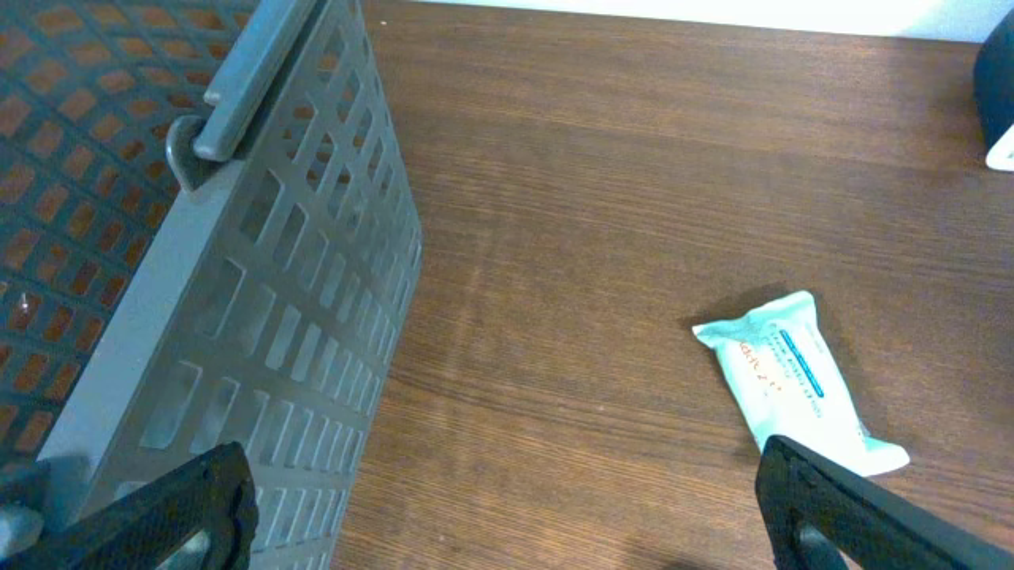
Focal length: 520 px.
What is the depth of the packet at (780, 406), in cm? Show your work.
Physical size ≈ 6.6 cm
Edges: (749, 425), (839, 372)
Size in pixels = √((839 − 749)² + (425 − 372)²) = 104 px
Depth = focal length × physical size / size in pixels = 520 × 6.6 / 104 = 33.0 cm
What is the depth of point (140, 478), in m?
0.14
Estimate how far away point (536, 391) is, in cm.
38.5
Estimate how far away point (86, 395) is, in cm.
12.7
